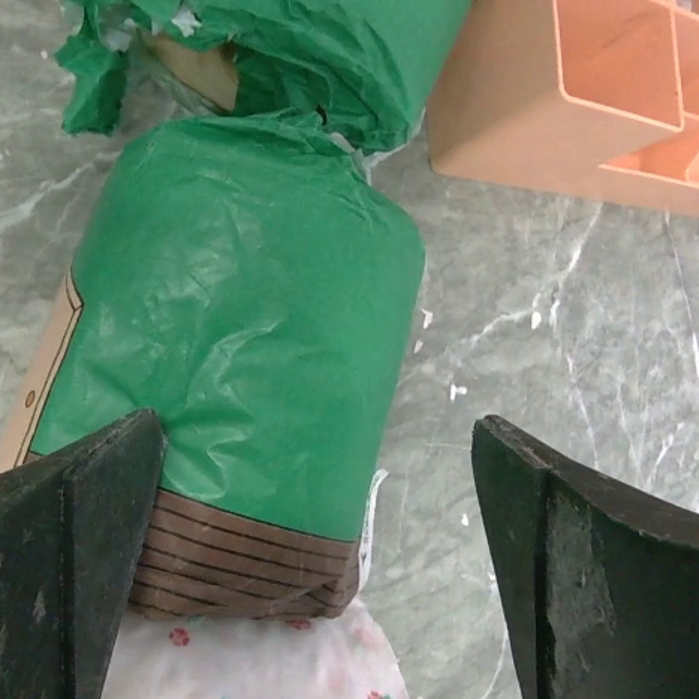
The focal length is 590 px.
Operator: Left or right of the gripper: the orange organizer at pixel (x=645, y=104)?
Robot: right
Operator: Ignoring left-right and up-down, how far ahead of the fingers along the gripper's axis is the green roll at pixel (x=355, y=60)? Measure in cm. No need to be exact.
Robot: 11 centimeters
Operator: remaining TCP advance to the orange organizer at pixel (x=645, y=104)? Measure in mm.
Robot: 197 millimeters
